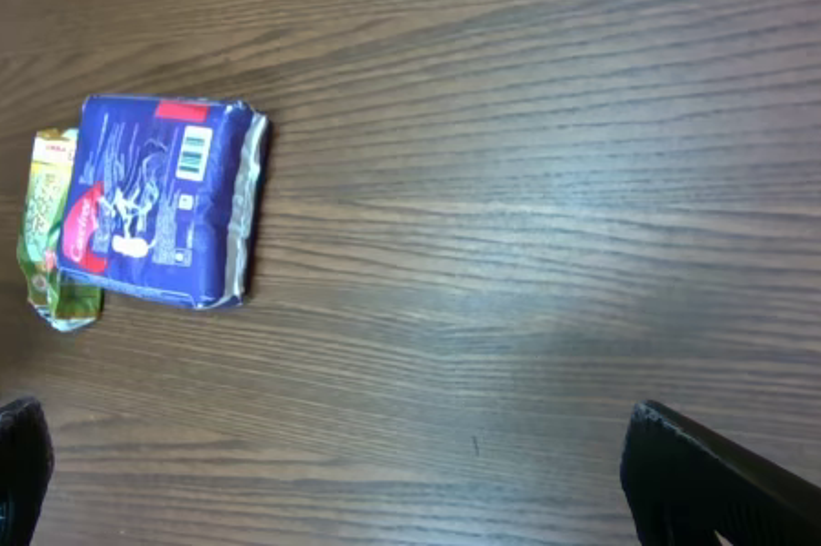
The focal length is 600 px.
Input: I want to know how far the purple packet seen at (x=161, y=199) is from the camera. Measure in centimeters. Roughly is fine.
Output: 37 centimeters.
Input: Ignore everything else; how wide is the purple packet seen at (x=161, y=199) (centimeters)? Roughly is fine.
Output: 12 centimeters.
